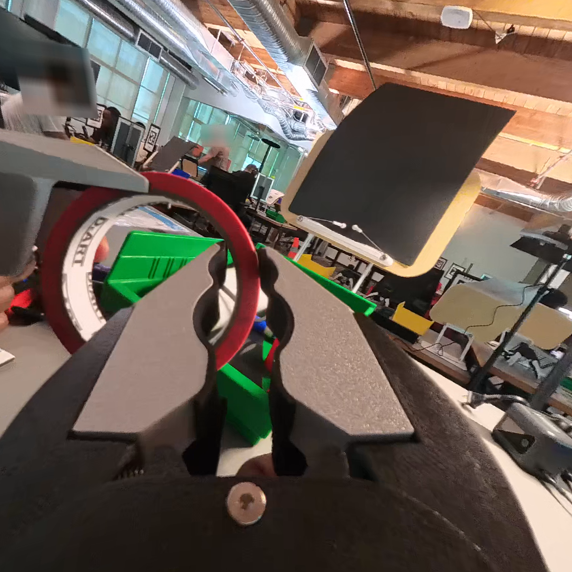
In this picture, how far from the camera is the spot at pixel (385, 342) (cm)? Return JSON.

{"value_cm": 9.2}

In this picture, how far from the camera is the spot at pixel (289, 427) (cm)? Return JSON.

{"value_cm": 7.5}

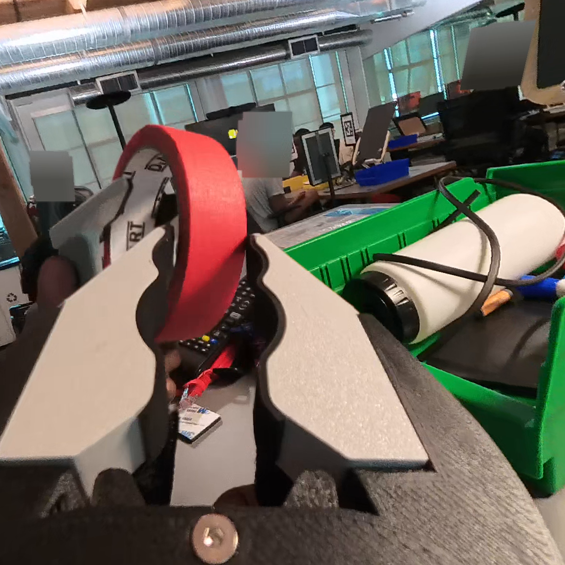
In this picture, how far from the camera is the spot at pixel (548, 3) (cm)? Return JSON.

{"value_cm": 55.6}

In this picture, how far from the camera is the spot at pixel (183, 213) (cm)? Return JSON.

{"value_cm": 12.6}

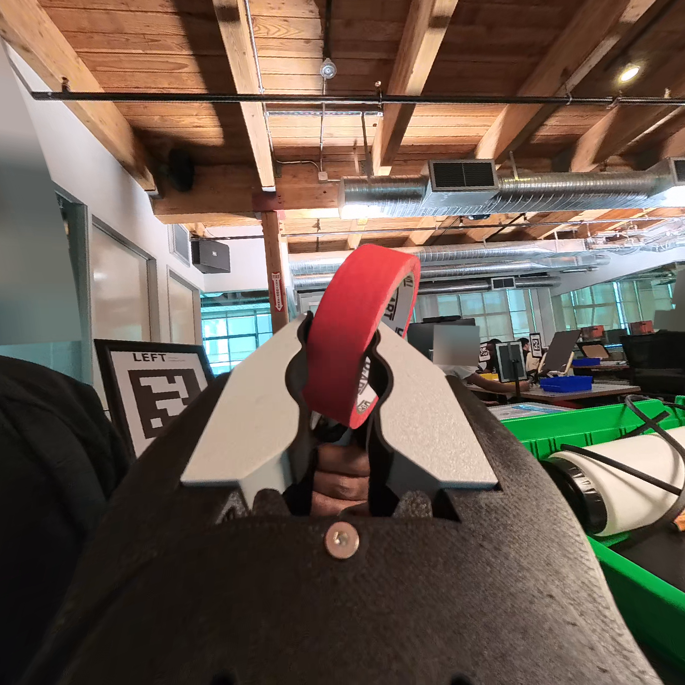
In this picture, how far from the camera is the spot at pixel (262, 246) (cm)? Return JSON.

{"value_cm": 444.0}

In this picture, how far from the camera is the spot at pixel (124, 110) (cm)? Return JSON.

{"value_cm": 248.1}

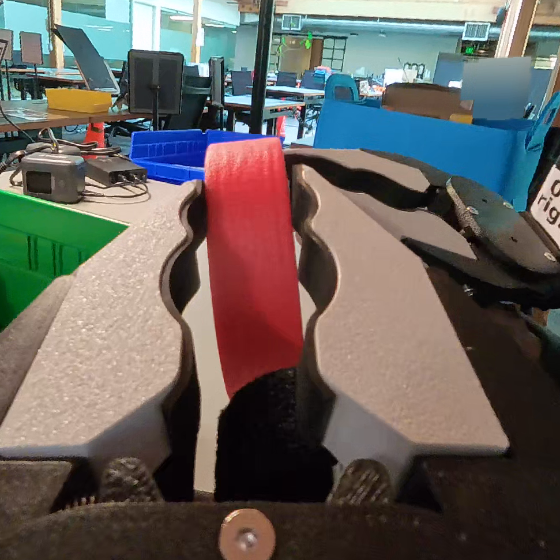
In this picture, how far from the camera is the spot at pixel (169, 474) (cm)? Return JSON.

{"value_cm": 24.7}

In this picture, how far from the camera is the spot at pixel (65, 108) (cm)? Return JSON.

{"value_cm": 237.5}

